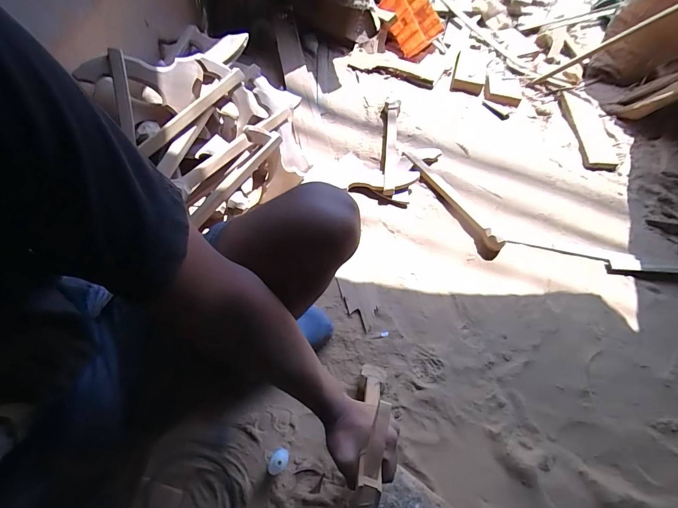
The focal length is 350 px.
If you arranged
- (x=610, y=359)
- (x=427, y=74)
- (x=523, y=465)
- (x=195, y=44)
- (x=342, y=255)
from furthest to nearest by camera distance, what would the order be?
(x=427, y=74), (x=195, y=44), (x=610, y=359), (x=523, y=465), (x=342, y=255)

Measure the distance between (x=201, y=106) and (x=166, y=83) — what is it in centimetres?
8.1

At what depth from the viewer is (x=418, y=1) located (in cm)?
121.4

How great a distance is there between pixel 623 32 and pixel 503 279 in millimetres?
866

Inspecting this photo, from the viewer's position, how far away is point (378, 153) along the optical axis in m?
1.042

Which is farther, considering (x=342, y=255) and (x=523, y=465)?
(x=523, y=465)

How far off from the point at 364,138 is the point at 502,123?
445 millimetres

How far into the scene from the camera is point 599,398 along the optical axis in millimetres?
764

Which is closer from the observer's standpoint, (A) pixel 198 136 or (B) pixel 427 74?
(A) pixel 198 136

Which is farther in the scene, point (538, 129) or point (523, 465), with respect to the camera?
point (538, 129)

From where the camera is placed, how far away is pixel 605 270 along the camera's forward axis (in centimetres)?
88.8

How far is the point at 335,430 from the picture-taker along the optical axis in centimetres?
44.7

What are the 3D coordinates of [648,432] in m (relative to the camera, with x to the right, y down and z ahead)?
(0.646, 0.373, 0.733)

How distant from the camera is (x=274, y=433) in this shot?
681mm

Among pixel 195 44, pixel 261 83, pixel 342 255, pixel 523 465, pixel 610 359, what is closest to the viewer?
pixel 342 255

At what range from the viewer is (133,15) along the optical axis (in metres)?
0.826

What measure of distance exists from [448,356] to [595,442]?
33.6 centimetres

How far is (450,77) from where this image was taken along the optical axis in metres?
1.218

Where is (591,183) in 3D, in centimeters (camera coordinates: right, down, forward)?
(73.1, -20.4, 102.6)

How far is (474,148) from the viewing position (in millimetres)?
1072

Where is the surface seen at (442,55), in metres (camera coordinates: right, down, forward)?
(0.369, -0.708, 1.268)

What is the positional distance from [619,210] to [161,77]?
1199 millimetres

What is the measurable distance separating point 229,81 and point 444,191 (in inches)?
23.68
